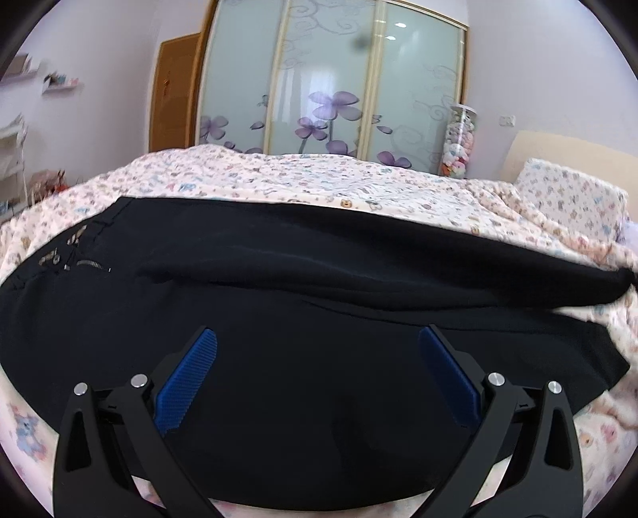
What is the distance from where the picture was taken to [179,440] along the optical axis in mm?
93

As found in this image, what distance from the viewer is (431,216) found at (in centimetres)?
50.9

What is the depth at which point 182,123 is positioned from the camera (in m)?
1.944

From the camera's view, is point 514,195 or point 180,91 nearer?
point 514,195

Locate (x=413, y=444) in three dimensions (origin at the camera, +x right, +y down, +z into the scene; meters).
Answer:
(0.060, 0.116, 0.114)

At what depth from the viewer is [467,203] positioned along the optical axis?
800 mm

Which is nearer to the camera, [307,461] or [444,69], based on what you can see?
[307,461]

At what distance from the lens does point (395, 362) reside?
0.569 ft

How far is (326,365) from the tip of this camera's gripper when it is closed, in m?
0.053

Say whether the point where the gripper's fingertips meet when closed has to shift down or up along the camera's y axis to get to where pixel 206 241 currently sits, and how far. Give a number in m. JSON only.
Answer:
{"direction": "up", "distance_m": 0.057}

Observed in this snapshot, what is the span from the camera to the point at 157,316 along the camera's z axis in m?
0.167

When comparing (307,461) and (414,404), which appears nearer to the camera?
(307,461)

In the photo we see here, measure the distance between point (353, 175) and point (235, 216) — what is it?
73.4 cm

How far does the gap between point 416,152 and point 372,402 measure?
225.4 cm

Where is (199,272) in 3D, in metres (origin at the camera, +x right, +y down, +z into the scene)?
(-0.113, 0.011, 0.213)

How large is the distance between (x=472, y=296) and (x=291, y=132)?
81.48 inches

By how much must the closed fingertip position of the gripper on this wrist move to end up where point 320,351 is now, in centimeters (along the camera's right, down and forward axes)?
(0.2, 3.3, 4.4)

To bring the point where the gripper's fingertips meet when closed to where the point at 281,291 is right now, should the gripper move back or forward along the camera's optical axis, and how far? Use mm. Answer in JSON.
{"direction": "forward", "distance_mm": 91}

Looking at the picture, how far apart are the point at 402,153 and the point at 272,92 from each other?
49.96 inches

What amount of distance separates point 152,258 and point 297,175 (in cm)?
69.4

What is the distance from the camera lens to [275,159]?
3.559ft

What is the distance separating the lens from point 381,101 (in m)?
1.740

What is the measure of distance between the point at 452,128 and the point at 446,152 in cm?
23.5

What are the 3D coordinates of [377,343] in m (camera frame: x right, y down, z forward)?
(0.048, 0.067, 0.188)

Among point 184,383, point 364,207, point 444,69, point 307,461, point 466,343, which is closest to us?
point 184,383

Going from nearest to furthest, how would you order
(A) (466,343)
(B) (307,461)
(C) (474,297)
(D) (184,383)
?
1. (D) (184,383)
2. (B) (307,461)
3. (A) (466,343)
4. (C) (474,297)

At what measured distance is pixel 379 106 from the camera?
1765mm
